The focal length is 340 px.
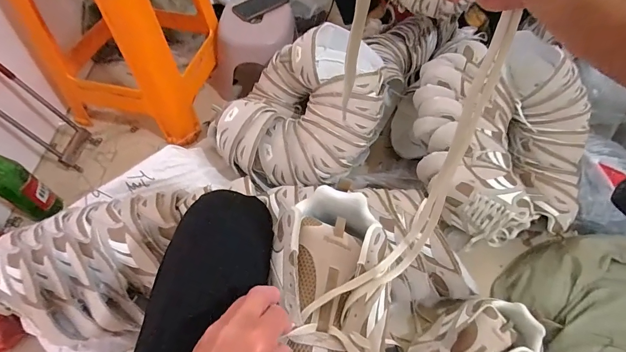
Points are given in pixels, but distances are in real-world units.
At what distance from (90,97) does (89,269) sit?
646 mm

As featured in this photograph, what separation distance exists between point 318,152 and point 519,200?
0.42m

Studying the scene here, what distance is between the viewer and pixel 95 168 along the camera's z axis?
0.89 meters

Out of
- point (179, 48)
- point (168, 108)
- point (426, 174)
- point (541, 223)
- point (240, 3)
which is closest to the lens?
point (426, 174)

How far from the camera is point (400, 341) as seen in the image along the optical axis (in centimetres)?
66.2

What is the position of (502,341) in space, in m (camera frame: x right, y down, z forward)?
(0.315, 0.276, 0.573)

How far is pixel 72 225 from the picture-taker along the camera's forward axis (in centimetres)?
54.7

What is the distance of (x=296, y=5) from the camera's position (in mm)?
1168

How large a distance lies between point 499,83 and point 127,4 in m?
0.80

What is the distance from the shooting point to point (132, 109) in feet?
3.44

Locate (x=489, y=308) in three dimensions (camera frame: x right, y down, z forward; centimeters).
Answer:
(29.6, 22.2, 57.7)

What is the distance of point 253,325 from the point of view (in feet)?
0.80

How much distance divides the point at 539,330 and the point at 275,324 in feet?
1.85

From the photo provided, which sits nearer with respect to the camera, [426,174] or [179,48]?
[426,174]

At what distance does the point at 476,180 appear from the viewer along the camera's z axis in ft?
2.24

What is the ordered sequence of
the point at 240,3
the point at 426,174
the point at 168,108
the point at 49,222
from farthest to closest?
the point at 240,3, the point at 168,108, the point at 426,174, the point at 49,222

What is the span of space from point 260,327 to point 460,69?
2.516 ft

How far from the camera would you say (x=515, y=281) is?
71.1 centimetres

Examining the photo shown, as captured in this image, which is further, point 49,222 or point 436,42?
point 436,42

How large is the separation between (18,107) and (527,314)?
124.9 centimetres

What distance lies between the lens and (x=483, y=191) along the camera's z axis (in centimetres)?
68.9

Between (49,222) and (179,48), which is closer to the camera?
(49,222)

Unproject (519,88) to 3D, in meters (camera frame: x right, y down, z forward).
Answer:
(0.488, -0.208, 0.812)
